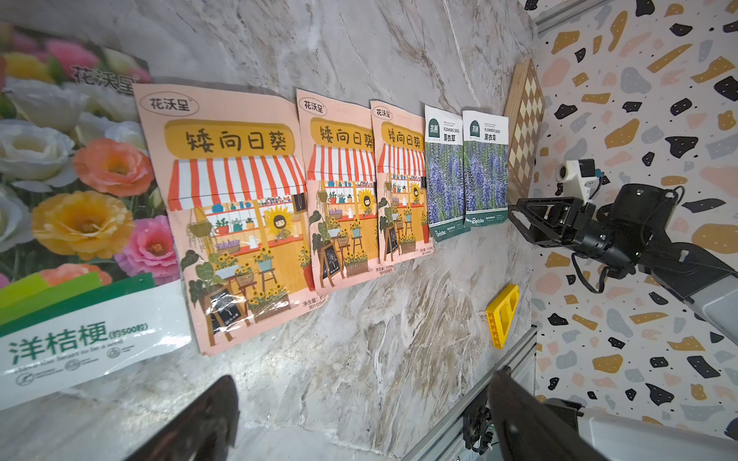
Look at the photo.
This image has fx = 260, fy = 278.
What is the separation between the fingertips and the glossy flower packet at pixel (88, 255), in cm? No need to be exact. Say it as you would aloud. seventeen centimetres
